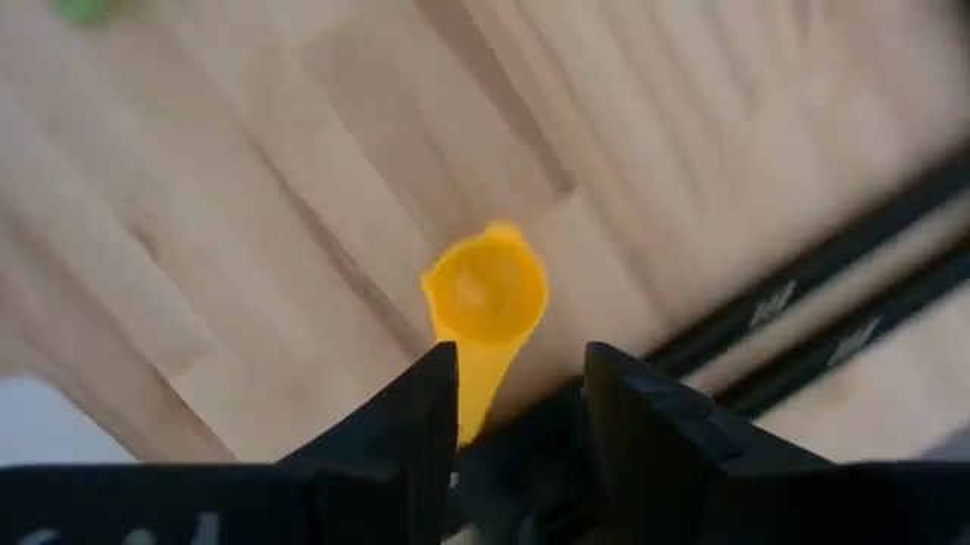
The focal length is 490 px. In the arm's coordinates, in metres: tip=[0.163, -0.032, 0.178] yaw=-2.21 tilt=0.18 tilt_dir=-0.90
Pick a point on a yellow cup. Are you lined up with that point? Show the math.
Yellow cup: at (487, 289)
Where the gripper would land: (487, 251)
Error right in the picture ~ 0.000 m
Error up in the picture ~ -0.021 m
Picture right, in the arm's axes = (cos(yaw), sin(yaw)) = (cos(-2.21), sin(-2.21)) = (-0.597, -0.803)
Picture up, in the arm's axes = (-sin(yaw), cos(yaw)) = (0.803, -0.597)
Move = error right * picture right + error up * picture up = 0.000 * (-0.597, -0.803) + (-0.021) * (0.803, -0.597) = (-0.017, 0.013) m
Target = tip + move = (0.163, -0.032) + (-0.017, 0.013) = (0.146, -0.019) m
Distance to move = sqrt((-0.017)**2 + 0.013**2) = 0.021 m
Lined up (within 0.02 m)? 0.021 >= 0.02, so no
